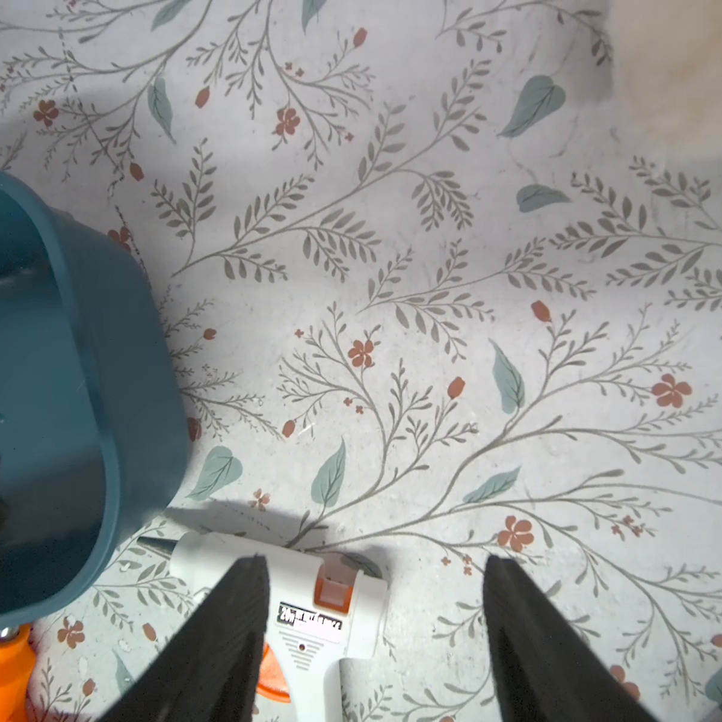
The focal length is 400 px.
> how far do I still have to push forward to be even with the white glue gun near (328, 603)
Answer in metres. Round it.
0.05 metres
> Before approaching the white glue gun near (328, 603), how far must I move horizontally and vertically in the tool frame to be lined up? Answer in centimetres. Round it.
Left: 2 centimetres, down: 9 centimetres
